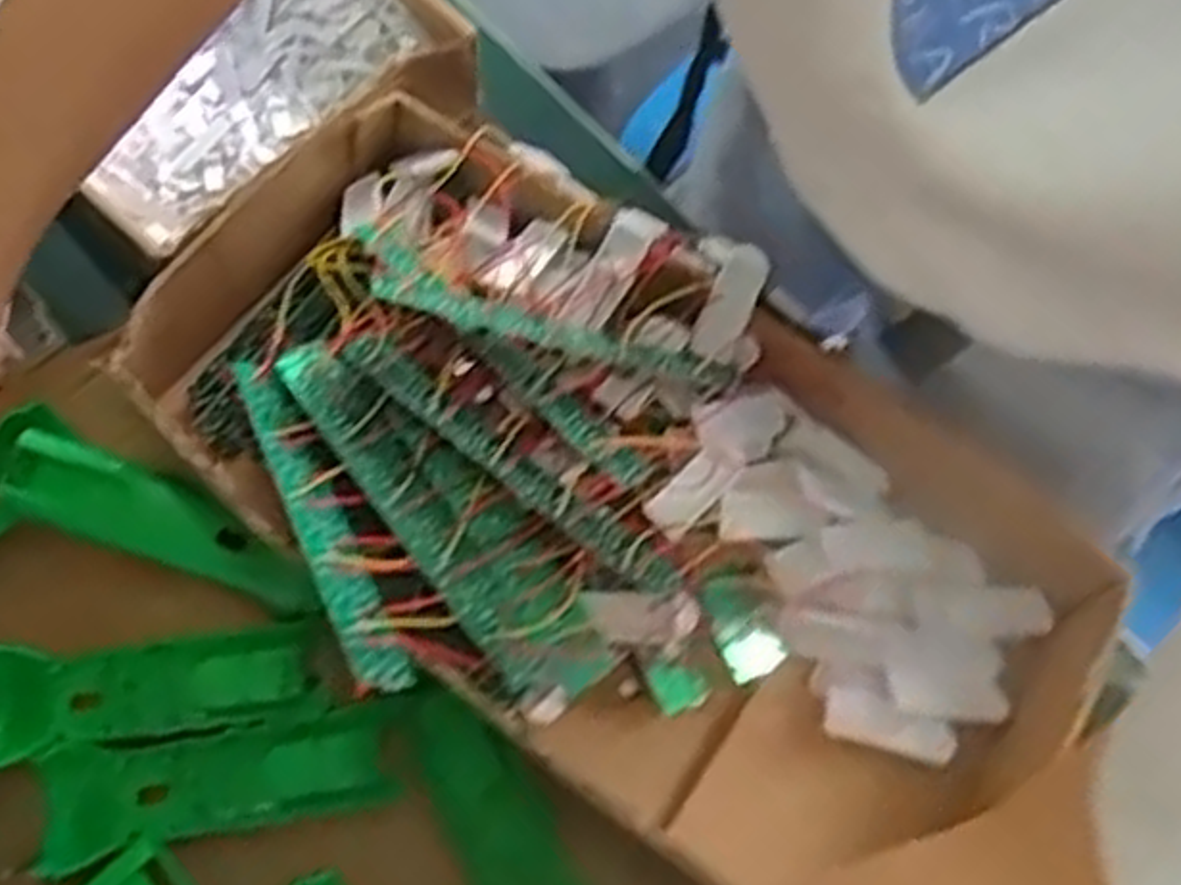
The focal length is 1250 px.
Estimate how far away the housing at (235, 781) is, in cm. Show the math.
Opposite edges: (43, 819), (381, 738)
True size: about 15.4 cm
Apparent size = sqrt((381 - 43)^2 + (819 - 738)^2) = 348 px
Depth = focal length * true size / apparent size = 1250 * 15.4 / 348 = 55.3 cm
